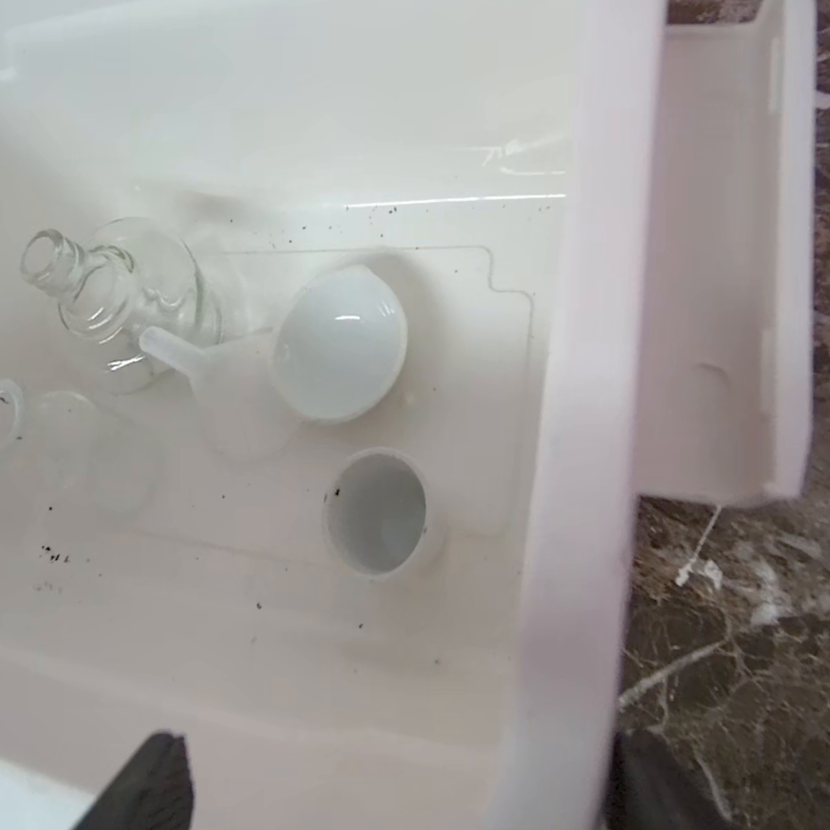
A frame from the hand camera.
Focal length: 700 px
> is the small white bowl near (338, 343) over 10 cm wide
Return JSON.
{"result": false}
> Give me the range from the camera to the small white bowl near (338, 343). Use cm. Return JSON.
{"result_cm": 32.3}
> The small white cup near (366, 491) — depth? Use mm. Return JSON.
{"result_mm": 292}
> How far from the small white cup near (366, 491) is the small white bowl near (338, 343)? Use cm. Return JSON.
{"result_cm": 6.8}
